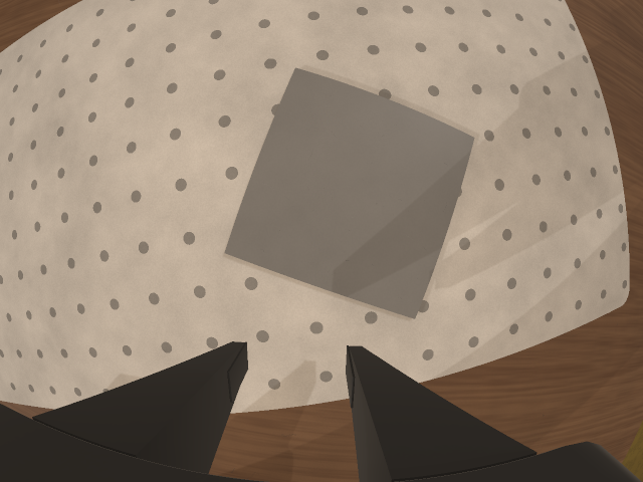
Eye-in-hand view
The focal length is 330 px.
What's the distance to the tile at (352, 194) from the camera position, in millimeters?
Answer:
159 mm
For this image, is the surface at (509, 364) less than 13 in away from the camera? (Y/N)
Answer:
Y
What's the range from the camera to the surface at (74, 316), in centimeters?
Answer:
16.2 cm
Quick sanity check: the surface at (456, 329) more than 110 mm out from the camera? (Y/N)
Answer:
Y
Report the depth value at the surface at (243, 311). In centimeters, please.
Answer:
16.4 cm
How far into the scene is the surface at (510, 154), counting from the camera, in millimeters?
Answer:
164 mm
